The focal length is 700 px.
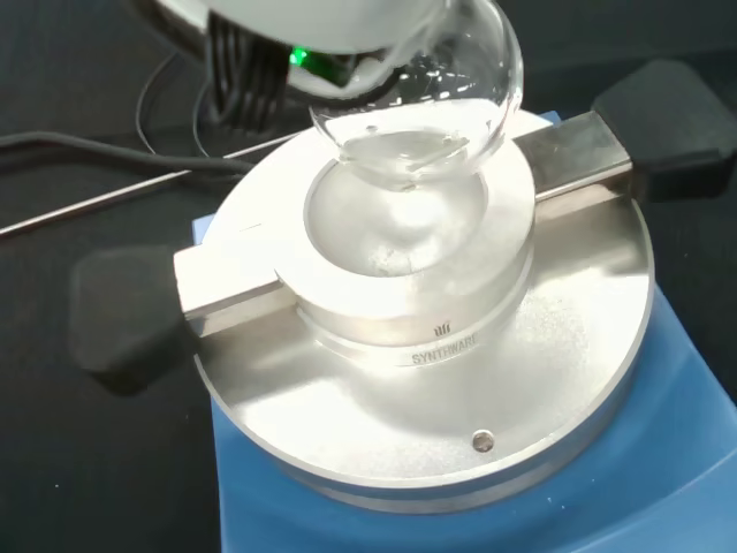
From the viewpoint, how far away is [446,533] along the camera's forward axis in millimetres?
204

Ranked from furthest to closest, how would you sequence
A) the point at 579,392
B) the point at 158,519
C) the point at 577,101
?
the point at 577,101 > the point at 158,519 > the point at 579,392

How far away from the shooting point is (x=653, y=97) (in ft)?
0.661

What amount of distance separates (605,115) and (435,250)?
6.2 centimetres

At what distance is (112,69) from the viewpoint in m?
0.411

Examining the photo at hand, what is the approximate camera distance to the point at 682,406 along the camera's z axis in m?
0.212

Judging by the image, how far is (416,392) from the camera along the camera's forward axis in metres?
0.194

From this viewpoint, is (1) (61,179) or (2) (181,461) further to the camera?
(1) (61,179)

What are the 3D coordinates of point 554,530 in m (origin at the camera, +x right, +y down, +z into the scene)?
(0.051, 0.071, 0.199)

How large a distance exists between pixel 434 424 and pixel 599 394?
0.044 metres

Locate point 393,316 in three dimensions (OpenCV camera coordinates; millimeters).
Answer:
(6, 10, 180)

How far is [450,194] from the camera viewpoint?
0.196 m

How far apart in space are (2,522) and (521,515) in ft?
0.632

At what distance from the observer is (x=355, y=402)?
19.5 centimetres

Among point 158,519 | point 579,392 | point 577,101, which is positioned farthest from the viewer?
point 577,101

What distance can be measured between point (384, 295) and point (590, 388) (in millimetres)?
60

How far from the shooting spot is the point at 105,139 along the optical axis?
1.240 feet

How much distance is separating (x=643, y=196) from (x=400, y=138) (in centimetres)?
7.9

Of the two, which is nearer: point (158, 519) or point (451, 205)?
point (451, 205)

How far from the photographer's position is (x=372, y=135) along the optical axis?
0.162 metres

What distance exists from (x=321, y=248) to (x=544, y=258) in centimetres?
6.6

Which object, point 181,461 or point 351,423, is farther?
point 181,461

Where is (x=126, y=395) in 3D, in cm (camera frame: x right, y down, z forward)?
(-6.7, 3.2, 19.4)
